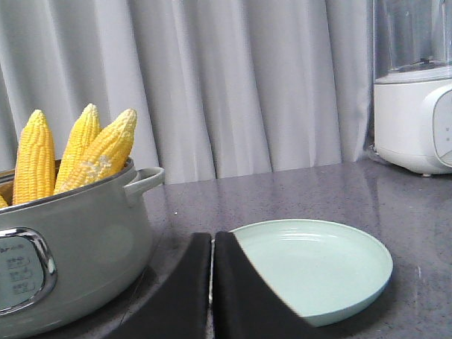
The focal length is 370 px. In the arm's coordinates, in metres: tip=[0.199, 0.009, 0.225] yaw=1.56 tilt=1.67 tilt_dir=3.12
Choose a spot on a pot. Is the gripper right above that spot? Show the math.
Pot: pixel (57, 255)
Spot straight below the gripper: below the image
Error right in the image ~ -0.146 m
Error up in the image ~ 0.193 m
Image right, in the arm's axes = (cos(yaw), sin(yaw)) = (cos(1.56), sin(1.56)) = (0.011, 1.000)
Image up, in the arm's axes = (-sin(yaw), cos(yaw)) = (-1.000, 0.011)
Move = error right * image right + error up * image up = -0.146 * (0.011, 1.000) + 0.193 * (-1.000, 0.011) = (-0.195, -0.144) m
Target = tip + move = (0.199, 0.009) + (-0.195, -0.144) = (0.004, -0.135) m
Length of the move = sqrt((-0.195)**2 + (-0.144)**2) = 0.242 m
Lined up (within 0.02 m)? 0.242 >= 0.02, so no
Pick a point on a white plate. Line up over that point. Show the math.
White plate: pixel (328, 270)
Spot straight below the gripper: below the image
Error right in the image ~ 0.106 m
Error up in the image ~ 0.234 m
Image right, in the arm's axes = (cos(yaw), sin(yaw)) = (cos(1.56), sin(1.56)) = (0.011, 1.000)
Image up, in the arm's axes = (-sin(yaw), cos(yaw)) = (-1.000, 0.011)
Move = error right * image right + error up * image up = 0.106 * (0.011, 1.000) + 0.234 * (-1.000, 0.011) = (-0.233, 0.109) m
Target = tip + move = (0.199, 0.009) + (-0.233, 0.109) = (-0.034, 0.118) m
Length of the move = sqrt((-0.233)**2 + 0.109**2) = 0.257 m
Lined up already (within 0.02 m)? 0.257 >= 0.02, so no
